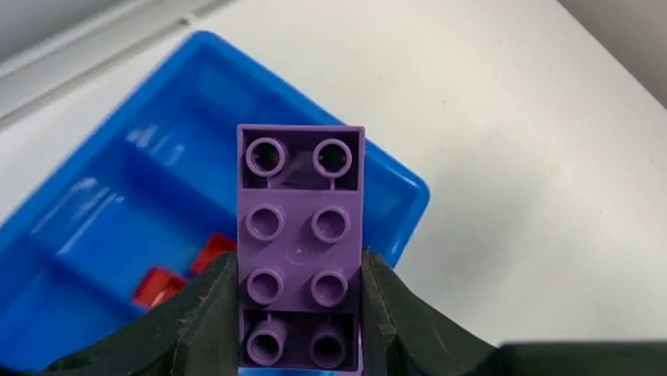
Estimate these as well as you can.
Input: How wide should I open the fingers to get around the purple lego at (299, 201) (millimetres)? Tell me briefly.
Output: About 30 millimeters, judging by the image.
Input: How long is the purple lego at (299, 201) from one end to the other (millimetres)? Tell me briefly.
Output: It comes to about 59 millimeters.
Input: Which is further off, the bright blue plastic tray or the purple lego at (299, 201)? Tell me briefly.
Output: I think the bright blue plastic tray.
